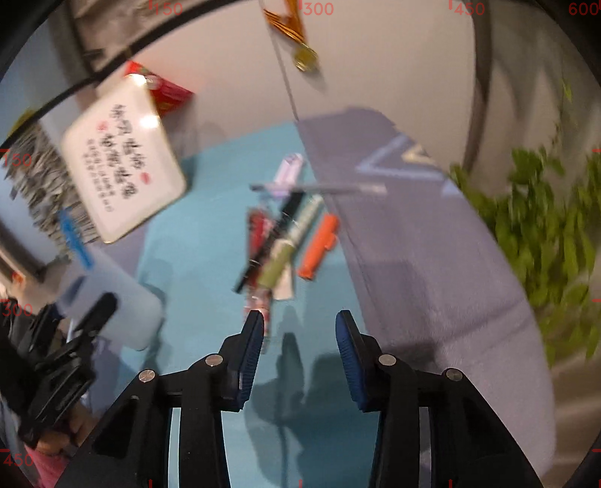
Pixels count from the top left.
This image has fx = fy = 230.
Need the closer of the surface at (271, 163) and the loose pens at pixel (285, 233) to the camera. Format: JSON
{"value": "loose pens at pixel (285, 233)"}
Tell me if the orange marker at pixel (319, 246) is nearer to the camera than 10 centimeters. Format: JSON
{"value": false}
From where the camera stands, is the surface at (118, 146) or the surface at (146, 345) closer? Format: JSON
{"value": "surface at (146, 345)"}
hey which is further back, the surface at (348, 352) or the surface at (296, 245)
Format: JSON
{"value": "surface at (296, 245)"}
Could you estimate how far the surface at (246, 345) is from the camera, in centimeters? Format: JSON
{"value_cm": 8.6}
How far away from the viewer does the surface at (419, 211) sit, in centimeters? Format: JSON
{"value_cm": 20.4}
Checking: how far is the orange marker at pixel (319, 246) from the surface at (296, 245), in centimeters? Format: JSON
{"value_cm": 2.0}
